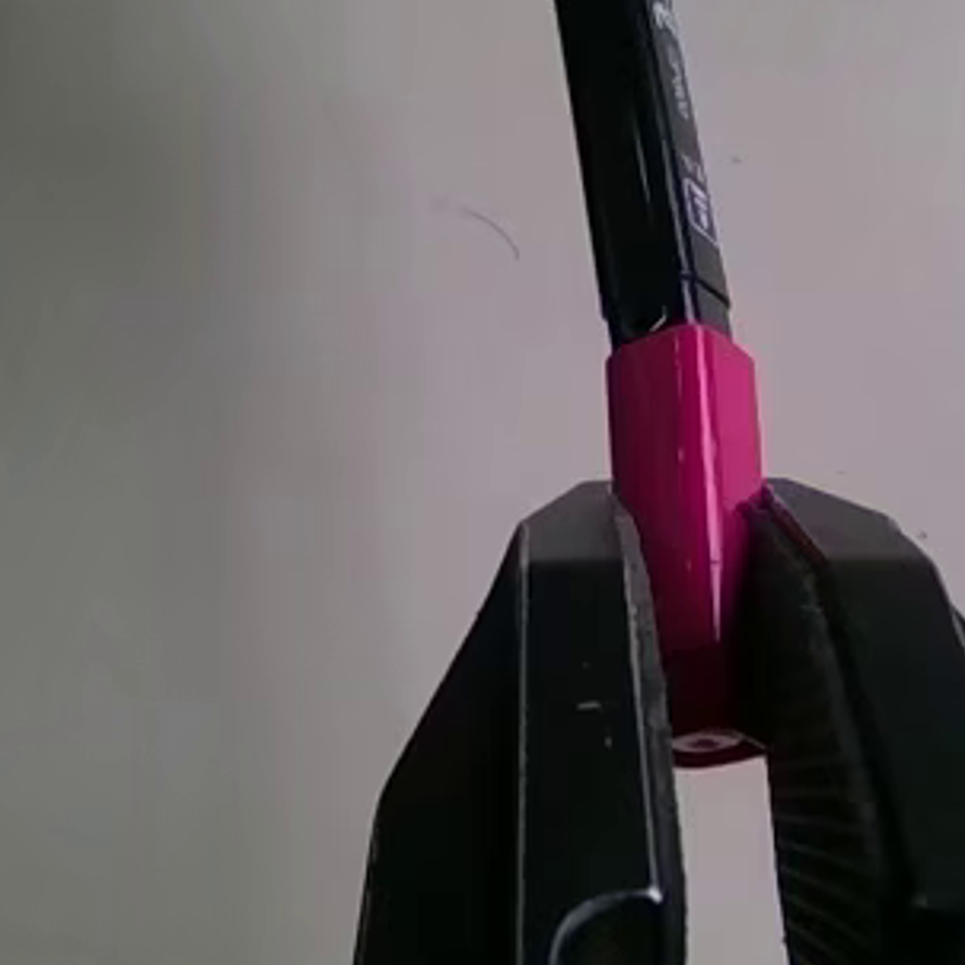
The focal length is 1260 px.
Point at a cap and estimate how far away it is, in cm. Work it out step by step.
Location: (683, 517)
Edges: (677, 323), (708, 761)
Apparent size = √((708 - 677)² + (761 - 323)²) = 439 px
True size ≈ 3.3 cm
Distance = focal length × true size / apparent size = 1260 × 3.3 / 439 = 9.5 cm
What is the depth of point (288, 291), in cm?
19.6
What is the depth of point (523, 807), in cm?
6.2
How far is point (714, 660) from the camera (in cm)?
8.9
